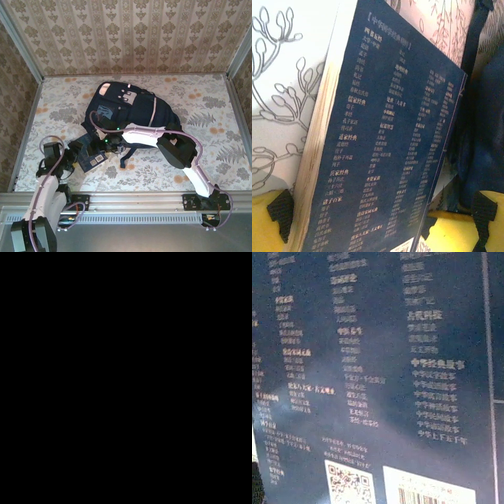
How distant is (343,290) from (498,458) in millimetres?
67

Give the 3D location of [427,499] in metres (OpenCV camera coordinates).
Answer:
(0.016, 0.038, 0.109)

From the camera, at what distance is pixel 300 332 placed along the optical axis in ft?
0.398

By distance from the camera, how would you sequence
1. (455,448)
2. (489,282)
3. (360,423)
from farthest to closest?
(360,423) > (455,448) > (489,282)

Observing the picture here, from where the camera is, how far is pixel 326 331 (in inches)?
4.44

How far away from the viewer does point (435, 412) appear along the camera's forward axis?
96 millimetres

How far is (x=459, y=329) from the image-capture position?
0.084m

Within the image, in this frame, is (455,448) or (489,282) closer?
(489,282)

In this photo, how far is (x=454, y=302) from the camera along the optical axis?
0.083m

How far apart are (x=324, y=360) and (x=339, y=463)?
0.132 ft

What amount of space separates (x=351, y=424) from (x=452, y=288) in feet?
0.200

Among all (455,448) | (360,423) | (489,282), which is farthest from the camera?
(360,423)

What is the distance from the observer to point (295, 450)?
14.5 cm

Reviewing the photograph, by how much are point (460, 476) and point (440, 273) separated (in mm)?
58

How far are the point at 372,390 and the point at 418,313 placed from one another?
3.1 centimetres

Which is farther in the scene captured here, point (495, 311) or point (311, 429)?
point (311, 429)

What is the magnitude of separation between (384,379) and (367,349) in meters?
0.011

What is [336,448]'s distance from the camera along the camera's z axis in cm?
12.8

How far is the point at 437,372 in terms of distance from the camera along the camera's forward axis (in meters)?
0.092

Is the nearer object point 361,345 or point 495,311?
point 495,311

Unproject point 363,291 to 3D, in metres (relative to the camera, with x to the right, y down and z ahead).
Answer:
(-0.004, -0.026, 0.099)

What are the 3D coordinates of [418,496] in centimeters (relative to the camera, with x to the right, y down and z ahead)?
(1.3, 3.8, 11.1)

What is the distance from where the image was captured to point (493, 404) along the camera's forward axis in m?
0.086
